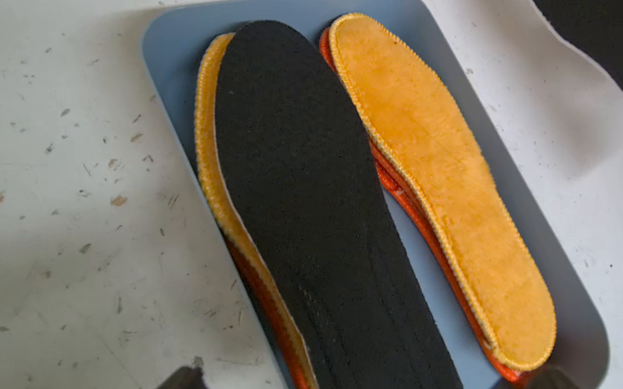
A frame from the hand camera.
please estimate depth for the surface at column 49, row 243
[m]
0.187 metres.

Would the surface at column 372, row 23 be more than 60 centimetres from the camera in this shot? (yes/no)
No.

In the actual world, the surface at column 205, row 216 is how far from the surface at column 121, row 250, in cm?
3.9 centimetres.

